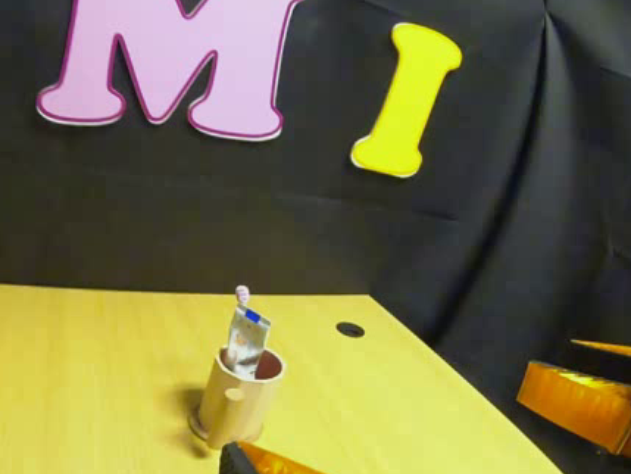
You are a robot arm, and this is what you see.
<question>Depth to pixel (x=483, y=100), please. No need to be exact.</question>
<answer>88cm</answer>
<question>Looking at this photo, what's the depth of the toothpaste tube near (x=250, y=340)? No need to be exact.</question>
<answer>44cm</answer>
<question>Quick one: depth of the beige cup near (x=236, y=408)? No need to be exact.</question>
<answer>44cm</answer>
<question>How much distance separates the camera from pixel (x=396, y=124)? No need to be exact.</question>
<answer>80cm</answer>
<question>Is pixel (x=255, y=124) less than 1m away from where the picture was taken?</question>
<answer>Yes</answer>
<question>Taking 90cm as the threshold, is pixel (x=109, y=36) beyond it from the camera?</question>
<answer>No</answer>
